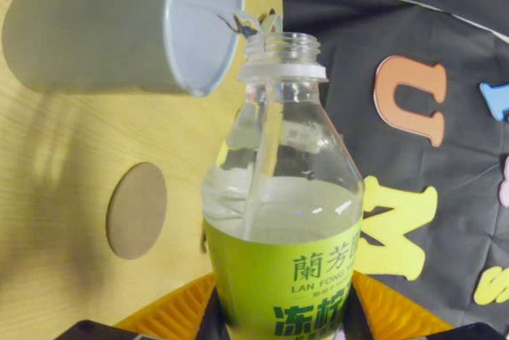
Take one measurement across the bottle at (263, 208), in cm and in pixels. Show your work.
Real size ≈ 5.4 cm
Edges: (203, 208), (361, 208)
Apparent size = 361 − 203 = 158 px
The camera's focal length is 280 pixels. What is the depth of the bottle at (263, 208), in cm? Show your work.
Depth = focal length × real size ÷ apparent size = 280 × 5.4 ÷ 158 = 9.6 cm
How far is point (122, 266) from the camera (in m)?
0.250
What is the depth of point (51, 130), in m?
0.135
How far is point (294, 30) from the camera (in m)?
0.777
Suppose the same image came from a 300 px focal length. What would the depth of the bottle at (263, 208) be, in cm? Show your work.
Depth = focal length × real size ÷ apparent size = 300 × 5.4 ÷ 158 = 10.3 cm
